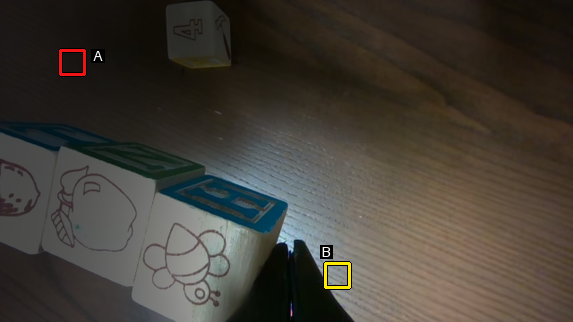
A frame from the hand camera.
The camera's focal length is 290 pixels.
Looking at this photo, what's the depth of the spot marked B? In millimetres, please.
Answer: about 193 millimetres
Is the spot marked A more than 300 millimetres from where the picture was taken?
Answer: no
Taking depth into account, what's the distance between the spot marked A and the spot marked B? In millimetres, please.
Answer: about 242 millimetres
